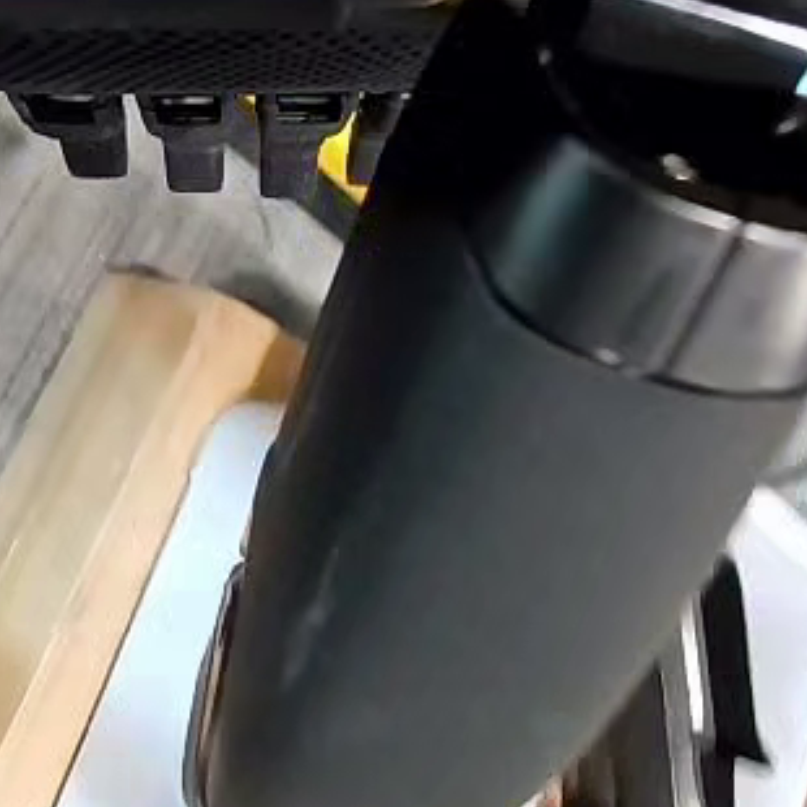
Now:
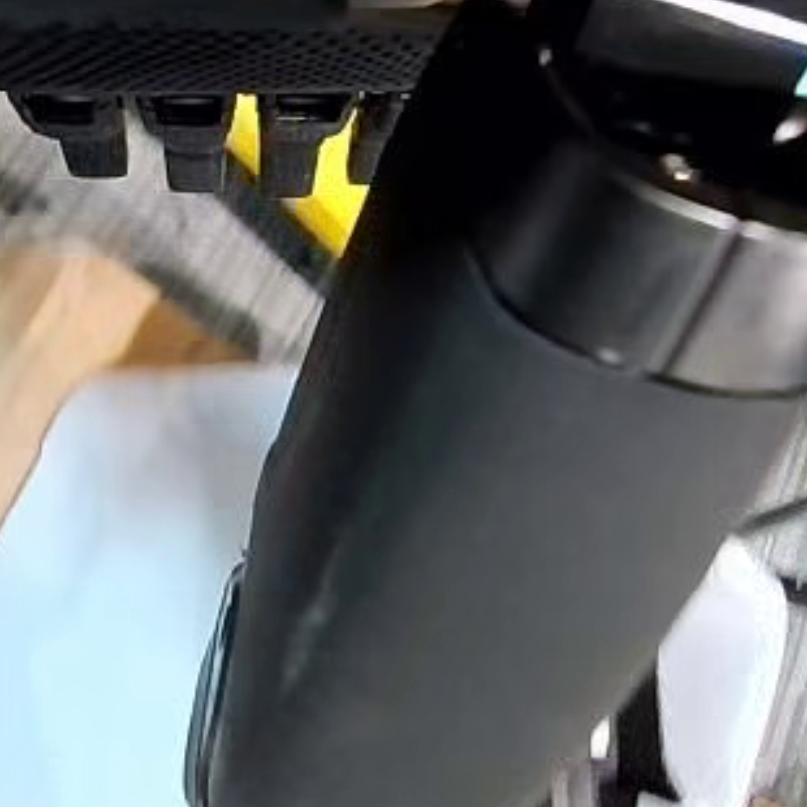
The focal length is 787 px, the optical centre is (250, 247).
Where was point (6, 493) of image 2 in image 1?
[172, 526]
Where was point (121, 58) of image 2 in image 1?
on the gripper
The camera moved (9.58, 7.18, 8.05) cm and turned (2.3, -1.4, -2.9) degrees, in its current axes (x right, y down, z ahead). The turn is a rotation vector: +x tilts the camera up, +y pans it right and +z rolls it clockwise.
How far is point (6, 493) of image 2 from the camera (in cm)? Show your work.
In image 1: (172, 526)
Lens distortion: small
Without the rotation = (172, 526) rotated by (-2.3, 1.4, 2.9) degrees = (175, 557)
Parallax in x = 175 - 6 = 169 px
Pixels from centre = 175 - 250 = -75 px
Depth = (focal length * move right - pixels from centre * move ahead) / parallax = (787 * 9.58 - (-75) * 8.05) / 169 = (7539.46 - (-603.75)) / 169 = 8143.21 / 169 = 48.2 cm
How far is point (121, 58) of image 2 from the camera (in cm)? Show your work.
In image 1: it moves with the camera, so can't triangulate
Depth by eye ≈ 9.4 cm
